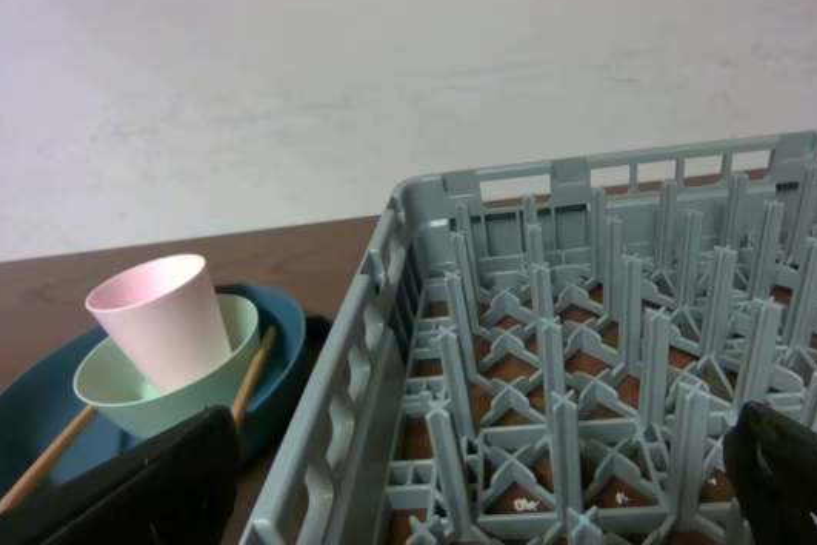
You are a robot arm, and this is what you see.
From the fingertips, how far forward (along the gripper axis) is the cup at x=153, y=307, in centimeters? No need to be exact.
20 cm.
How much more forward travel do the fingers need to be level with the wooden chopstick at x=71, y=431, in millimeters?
157 mm.
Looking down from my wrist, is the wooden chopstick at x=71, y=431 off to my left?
Yes.
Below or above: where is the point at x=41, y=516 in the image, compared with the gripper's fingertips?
Below.
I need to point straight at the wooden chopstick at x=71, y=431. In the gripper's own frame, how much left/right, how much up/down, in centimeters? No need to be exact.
25 cm left; 14 cm down.
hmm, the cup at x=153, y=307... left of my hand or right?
Left.
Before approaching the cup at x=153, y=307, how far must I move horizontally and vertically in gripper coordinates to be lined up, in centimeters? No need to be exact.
20 cm left; 8 cm down.
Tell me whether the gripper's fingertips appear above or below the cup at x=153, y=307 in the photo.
Below.
